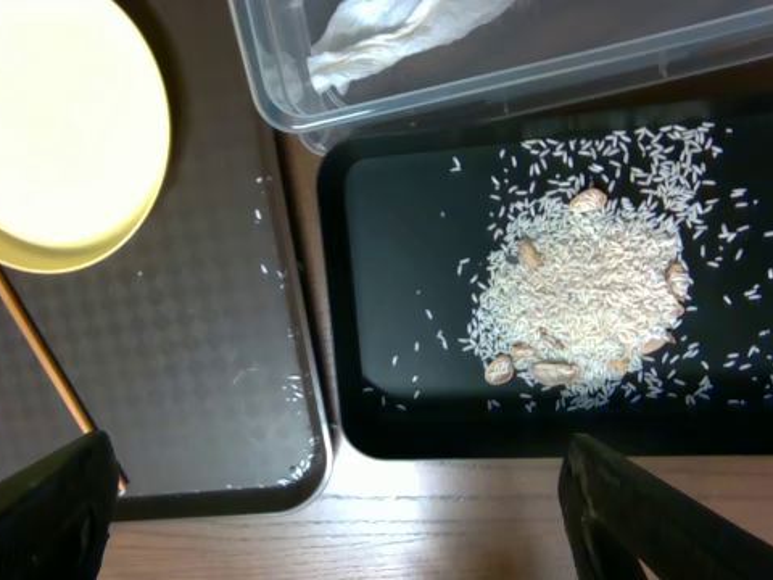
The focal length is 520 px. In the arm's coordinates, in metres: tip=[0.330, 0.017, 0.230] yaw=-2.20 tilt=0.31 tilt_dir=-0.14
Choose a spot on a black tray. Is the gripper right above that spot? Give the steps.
Black tray: at (395, 247)
Where the gripper would land: (391, 286)
Offset right in the picture ≈ 0.002 m
Offset up in the picture ≈ 0.025 m
Picture right, in the arm's axes = (cos(yaw), sin(yaw)) = (cos(-2.20), sin(-2.20)) = (-0.589, -0.808)
Picture up, in the arm's axes = (-sin(yaw), cos(yaw)) = (0.808, -0.589)
Move = offset right · picture right + offset up · picture up = 0.002 · (-0.589, -0.808) + 0.025 · (0.808, -0.589) = (0.019, -0.016) m
Goal = tip + move = (0.330, 0.017) + (0.019, -0.016) = (0.349, 0.001) m
Distance to move = √(0.019² + (-0.016)²) = 0.025 m
Lined up (within 0.02 m)? 0.025 ≥ 0.02, so no
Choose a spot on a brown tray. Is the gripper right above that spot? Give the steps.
Brown tray: at (173, 329)
Where the gripper would land: (391, 286)
Offset right in the picture ≈ -0.148 m
Offset up in the picture ≈ -0.035 m
Picture right, in the arm's axes = (cos(yaw), sin(yaw)) = (cos(-2.20), sin(-2.20)) = (-0.589, -0.808)
Picture up, in the arm's axes = (-sin(yaw), cos(yaw)) = (0.808, -0.589)
Move = offset right · picture right + offset up · picture up = -0.148 · (-0.589, -0.808) + (-0.035) · (0.808, -0.589) = (0.059, 0.140) m
Goal = tip + move = (0.330, 0.017) + (0.059, 0.140) = (0.389, 0.157) m
Distance to move = √(0.059² + 0.140²) = 0.152 m
Lined up (within 0.02 m)? 0.152 ≥ 0.02, so no
